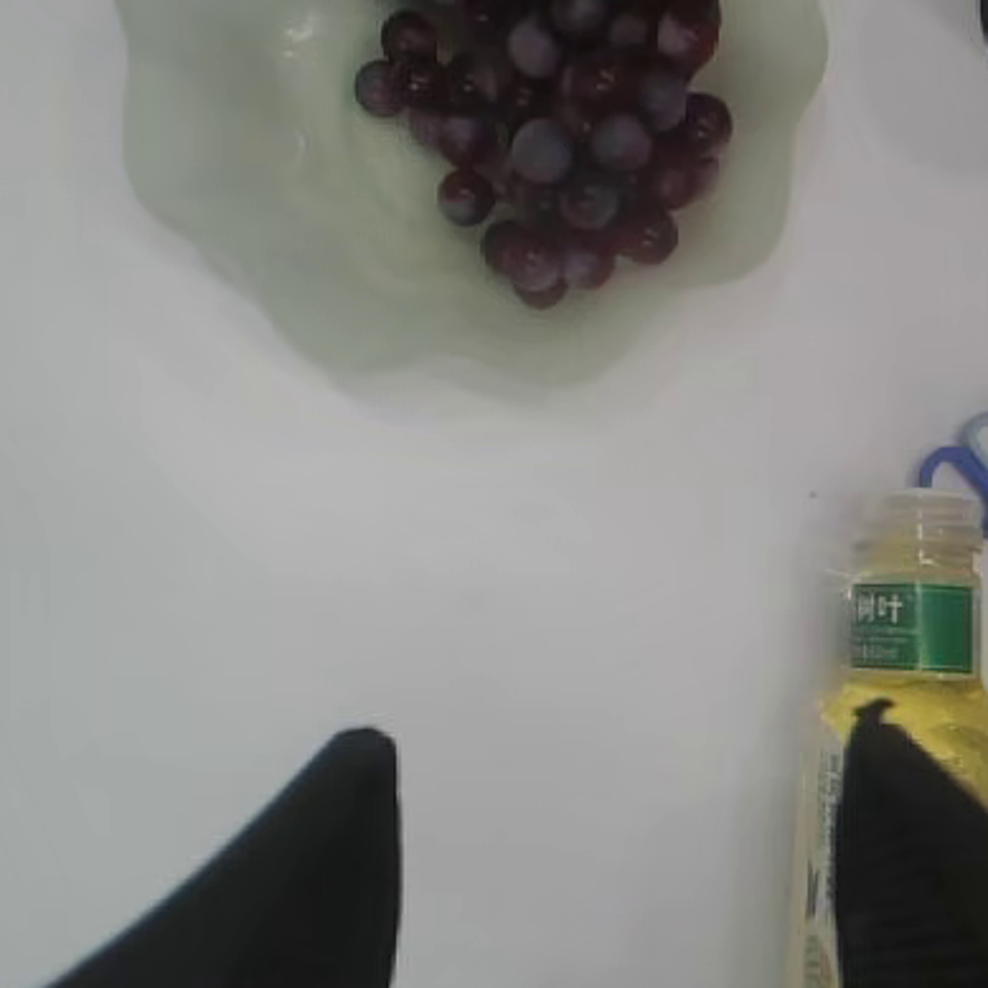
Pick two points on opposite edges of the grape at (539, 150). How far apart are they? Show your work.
Real size ≈ 1.8 cm
Edges: (519, 130), (562, 173)
Size in the image = √((562 - 519)² + (173 - 130)²) = 61 px
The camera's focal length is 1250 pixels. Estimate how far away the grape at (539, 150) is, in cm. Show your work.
Depth = focal length · real size / size in the image = 1250 · 1.8 / 61 = 36.9 cm
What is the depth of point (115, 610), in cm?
42.1
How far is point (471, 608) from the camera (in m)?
0.430
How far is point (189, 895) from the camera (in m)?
0.087
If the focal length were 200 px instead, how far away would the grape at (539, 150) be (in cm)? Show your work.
Depth = focal length · real size / size in the image = 200 · 1.8 / 61 = 5.9 cm
